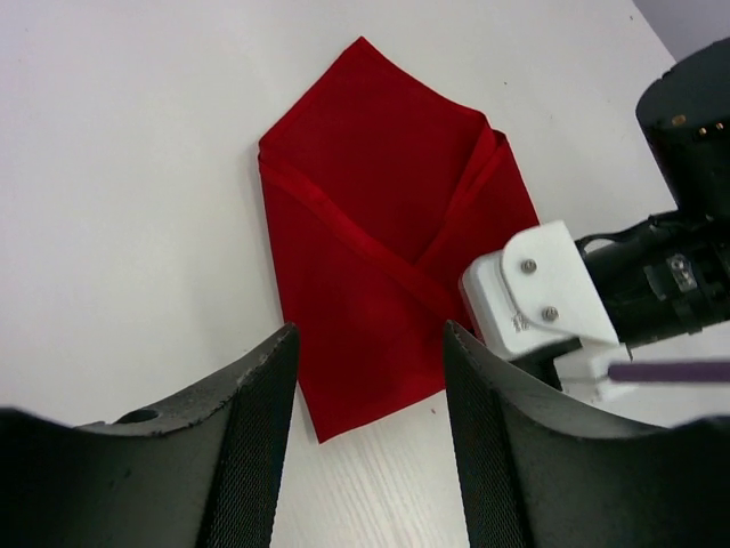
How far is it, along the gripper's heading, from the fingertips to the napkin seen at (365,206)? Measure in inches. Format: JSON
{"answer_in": 7.6}
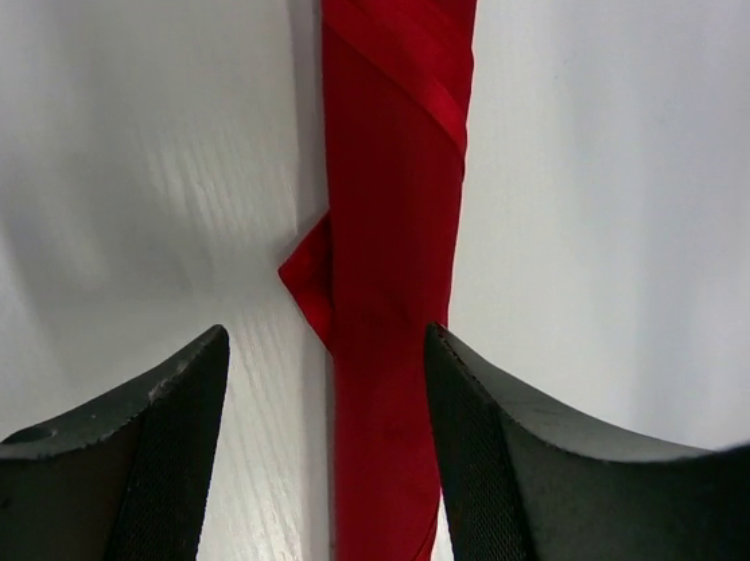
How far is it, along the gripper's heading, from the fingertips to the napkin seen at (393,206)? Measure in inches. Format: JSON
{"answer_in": 1.5}
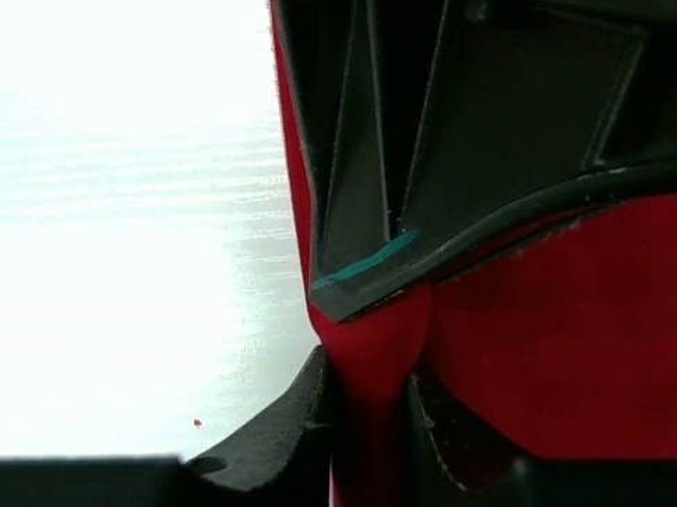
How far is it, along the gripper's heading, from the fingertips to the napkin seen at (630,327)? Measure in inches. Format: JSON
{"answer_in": 0.5}
